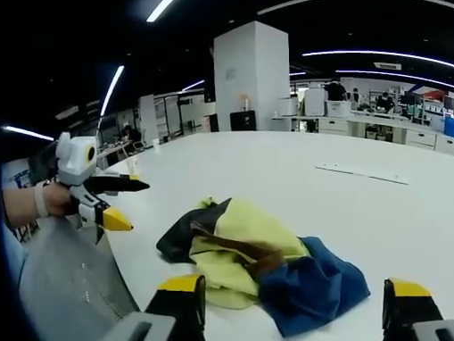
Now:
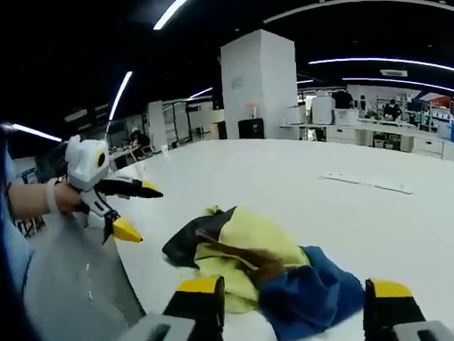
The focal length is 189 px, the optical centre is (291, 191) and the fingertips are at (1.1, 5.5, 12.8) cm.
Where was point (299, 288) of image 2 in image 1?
[300, 280]
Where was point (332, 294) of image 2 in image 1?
[334, 285]
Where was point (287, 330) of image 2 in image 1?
[290, 324]
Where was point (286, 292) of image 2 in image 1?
[288, 284]
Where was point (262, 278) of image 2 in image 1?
[261, 271]
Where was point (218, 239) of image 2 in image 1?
[213, 233]
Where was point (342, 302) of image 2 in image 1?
[344, 292]
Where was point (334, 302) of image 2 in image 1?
[337, 293]
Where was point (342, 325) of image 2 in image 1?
[345, 316]
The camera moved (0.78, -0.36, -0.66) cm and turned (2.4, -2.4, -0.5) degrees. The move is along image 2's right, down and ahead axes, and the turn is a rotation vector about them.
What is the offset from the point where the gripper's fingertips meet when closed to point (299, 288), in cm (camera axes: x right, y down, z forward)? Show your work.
In image 1: (300, 280)
Lens distortion: too large to triangulate
Depth by eye: about 17.9 cm
Right of the camera: about 0.9 cm
Down from the camera: about 10.2 cm
Offset = (right, down, depth) - fingertips = (0.9, 10.2, 17.9) - (1.1, 5.5, 12.8) = (-0.2, 4.7, 5.1) cm
Between the fingers? no
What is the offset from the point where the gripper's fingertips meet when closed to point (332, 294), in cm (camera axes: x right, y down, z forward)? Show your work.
In image 1: (334, 285)
Lens distortion: noticeable, but triangulation still works here
With the camera's turn undone = (334, 285) rotated by (-2.4, 2.4, 0.5) degrees = (343, 297)
Parallax in x = 343 - 332 = 11 px
Pixels from centre = 343 - 291 = 52 px
Depth = (focal length * move right - pixels from centre * move ahead) / parallax = (189 * 0.78 - 52 * (-0.66)) / 11 = (147.42 - (-34.32)) / 11 = 181.74 / 11 = 16.5 cm
Right of the camera: about 4.0 cm
Down from the camera: about 10.2 cm
Offset = (right, down, depth) - fingertips = (4.0, 10.2, 16.5) - (1.1, 5.5, 12.8) = (2.9, 4.7, 3.7) cm
Between the fingers? no
